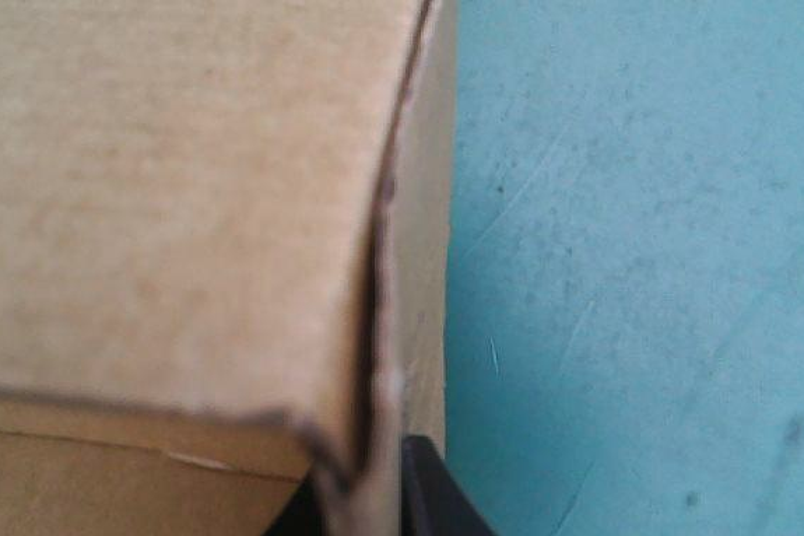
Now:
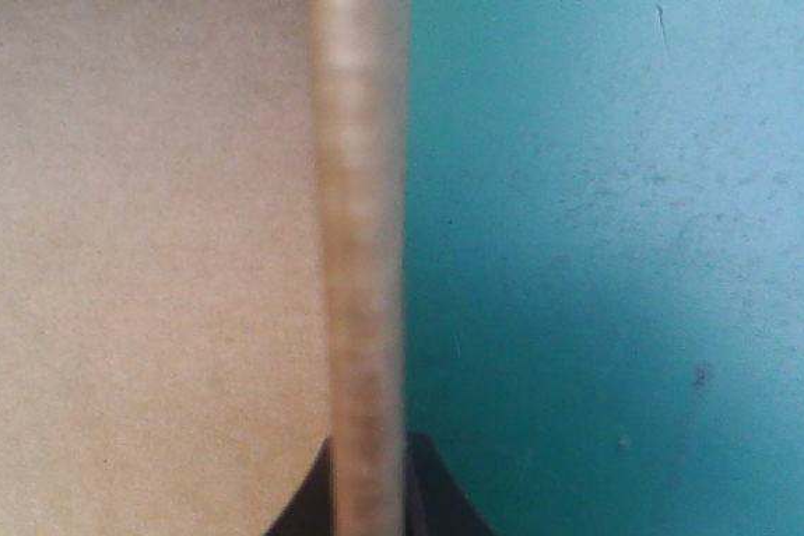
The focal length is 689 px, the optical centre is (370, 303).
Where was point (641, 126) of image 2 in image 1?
[797, 78]
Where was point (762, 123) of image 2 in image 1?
out of view
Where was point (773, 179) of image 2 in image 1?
out of view
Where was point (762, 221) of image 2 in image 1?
out of view
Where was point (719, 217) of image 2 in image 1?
out of view
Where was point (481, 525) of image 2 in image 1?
on the gripper
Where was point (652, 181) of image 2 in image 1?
[801, 153]
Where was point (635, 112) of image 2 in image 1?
[792, 57]
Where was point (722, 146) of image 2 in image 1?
out of view
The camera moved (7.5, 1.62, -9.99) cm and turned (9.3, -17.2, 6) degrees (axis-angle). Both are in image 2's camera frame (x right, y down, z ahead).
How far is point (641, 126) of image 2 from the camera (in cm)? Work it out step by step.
In image 1: (797, 78)
Lens distortion: small
With the camera's turn undone = (797, 78) rotated by (-9.3, 17.2, -6) degrees = (1095, 89)
Disparity in x = 1095 - 641 = 454 px
Pixels from centre = 1095 - 370 = 725 px
Depth = (focal length * move right - pixels from centre * move ahead) / disparity = (689 * 7.5 - 725 * (-9.99)) / 454 = (5167.5 - (-7242.75)) / 454 = 12410.25 / 454 = 27.3 cm
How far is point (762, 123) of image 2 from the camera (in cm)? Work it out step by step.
In image 1: out of view, so can't triangulate
Depth ≈ 25.3 cm
